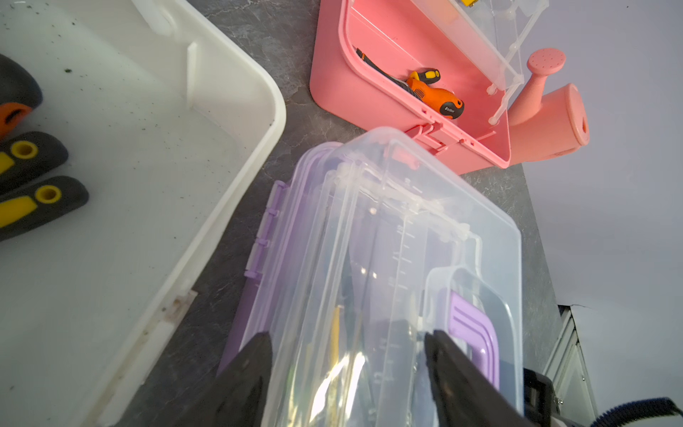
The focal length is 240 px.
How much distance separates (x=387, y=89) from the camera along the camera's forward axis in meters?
0.193

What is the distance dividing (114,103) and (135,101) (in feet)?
0.034

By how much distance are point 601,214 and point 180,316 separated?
693 millimetres

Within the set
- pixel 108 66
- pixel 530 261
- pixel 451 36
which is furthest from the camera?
pixel 530 261

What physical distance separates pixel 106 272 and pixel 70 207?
3.6 centimetres

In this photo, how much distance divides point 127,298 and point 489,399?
0.179 m

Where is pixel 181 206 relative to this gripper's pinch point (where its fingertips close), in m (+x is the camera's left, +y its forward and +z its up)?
(0.107, 0.062, 0.053)

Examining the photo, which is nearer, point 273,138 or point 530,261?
point 273,138

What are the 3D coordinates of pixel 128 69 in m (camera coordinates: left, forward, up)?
(0.139, 0.154, 0.086)

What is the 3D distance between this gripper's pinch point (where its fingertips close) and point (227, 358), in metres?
0.109

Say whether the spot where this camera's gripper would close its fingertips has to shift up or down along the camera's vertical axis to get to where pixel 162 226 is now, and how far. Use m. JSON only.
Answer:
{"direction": "up", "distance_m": 0.041}

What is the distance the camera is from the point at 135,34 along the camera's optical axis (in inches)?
5.34

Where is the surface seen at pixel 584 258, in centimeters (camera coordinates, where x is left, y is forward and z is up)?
(-51.6, 51.1, -9.5)

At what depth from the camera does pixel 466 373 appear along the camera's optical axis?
7.1 cm

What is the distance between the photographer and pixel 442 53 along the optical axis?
0.328 metres

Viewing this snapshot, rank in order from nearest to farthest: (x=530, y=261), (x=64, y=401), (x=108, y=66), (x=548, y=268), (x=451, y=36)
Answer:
(x=64, y=401)
(x=108, y=66)
(x=451, y=36)
(x=530, y=261)
(x=548, y=268)

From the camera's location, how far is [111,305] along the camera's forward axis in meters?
0.134

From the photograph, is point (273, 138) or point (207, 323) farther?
point (207, 323)

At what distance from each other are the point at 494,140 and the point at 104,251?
0.402 metres

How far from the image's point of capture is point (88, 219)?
13.4 cm

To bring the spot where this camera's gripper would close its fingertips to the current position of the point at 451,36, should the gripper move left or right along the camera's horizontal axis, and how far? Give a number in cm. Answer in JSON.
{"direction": "right", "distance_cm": 11.6}

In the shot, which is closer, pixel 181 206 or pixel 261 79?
pixel 261 79

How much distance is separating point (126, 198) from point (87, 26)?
10.2 centimetres

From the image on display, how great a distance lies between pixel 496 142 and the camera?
0.320 meters

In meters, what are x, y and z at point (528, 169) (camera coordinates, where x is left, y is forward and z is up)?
(-0.413, 0.535, 0.085)

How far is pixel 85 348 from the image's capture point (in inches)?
5.01

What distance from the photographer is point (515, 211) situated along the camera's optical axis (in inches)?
18.35
